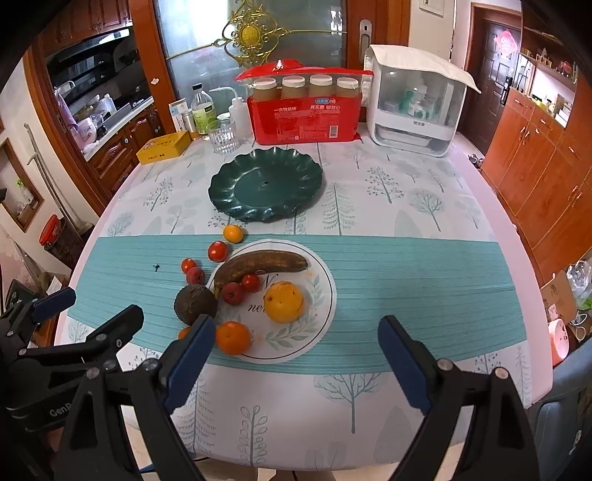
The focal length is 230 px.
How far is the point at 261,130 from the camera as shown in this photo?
530 mm

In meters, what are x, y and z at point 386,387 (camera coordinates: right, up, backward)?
(0.119, -0.178, -0.247)

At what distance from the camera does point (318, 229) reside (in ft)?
1.31

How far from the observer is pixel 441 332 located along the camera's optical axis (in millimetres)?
280

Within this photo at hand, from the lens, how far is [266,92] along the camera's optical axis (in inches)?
16.90

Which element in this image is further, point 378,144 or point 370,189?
point 378,144

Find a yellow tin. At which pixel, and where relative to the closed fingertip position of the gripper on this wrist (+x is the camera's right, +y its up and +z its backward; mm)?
(163,148), offset (-423, 372, -440)

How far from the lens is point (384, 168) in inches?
19.56

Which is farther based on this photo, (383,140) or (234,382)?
(383,140)

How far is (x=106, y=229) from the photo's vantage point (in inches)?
17.48

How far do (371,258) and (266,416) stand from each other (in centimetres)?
28.9

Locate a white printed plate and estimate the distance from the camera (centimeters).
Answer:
(322,318), 31.0 centimeters

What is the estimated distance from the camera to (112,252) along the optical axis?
1.312 feet

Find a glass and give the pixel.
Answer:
(221,138)

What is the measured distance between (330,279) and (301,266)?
50 mm

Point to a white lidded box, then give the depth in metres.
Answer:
(414, 104), 0.433 metres

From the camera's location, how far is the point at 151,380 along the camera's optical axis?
0.209 ft

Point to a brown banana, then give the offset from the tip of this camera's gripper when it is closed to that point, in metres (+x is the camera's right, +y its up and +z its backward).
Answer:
(258,265), offset (-0.057, 0.021, -0.202)

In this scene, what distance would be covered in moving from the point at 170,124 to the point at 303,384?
2.962ft

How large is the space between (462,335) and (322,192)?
0.38 metres

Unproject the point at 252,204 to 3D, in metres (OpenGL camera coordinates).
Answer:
(-0.088, 0.100, -0.435)

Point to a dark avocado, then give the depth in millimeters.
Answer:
(195,304), 274 millimeters

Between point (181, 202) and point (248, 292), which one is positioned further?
point (181, 202)
